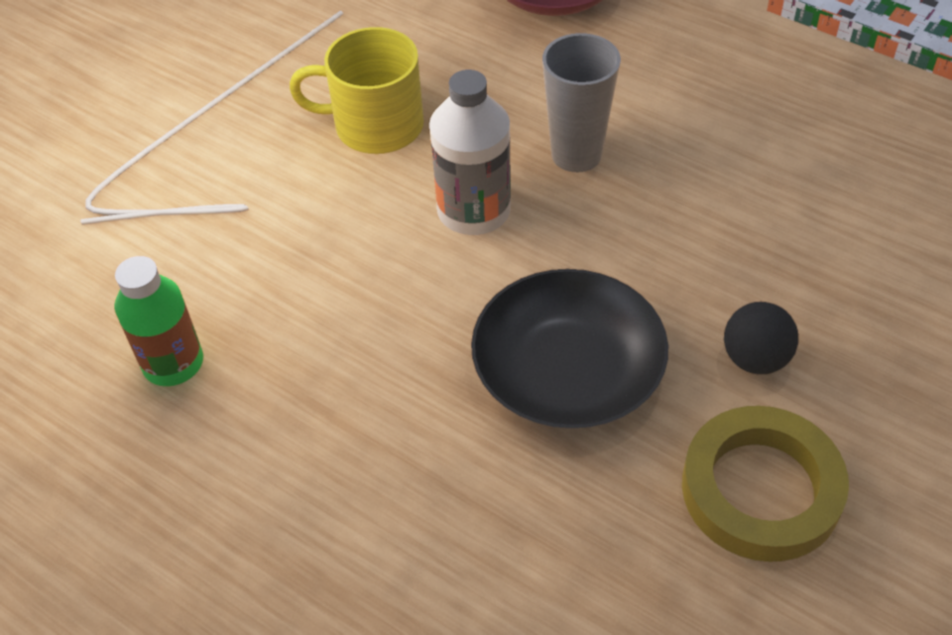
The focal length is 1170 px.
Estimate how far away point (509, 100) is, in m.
1.122
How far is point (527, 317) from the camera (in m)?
0.951
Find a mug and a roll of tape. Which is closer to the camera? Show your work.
Mug: pixel (369, 107), depth ≈ 103.8 cm
Roll of tape: pixel (745, 527), depth ≈ 81.5 cm
Comparison: 81.5 < 103.8
Answer: roll of tape
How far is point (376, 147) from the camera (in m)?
1.077
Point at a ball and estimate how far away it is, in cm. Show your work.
Location: (761, 337)
Edges: (735, 312), (787, 363)
Span in the image = √((787 - 735)² + (363 - 312)²) = 73 px
True span ≈ 5.5 cm
Distance from the camera = focal length · true span / span in the image = 1170 · 5.5 / 73 = 88.2 cm
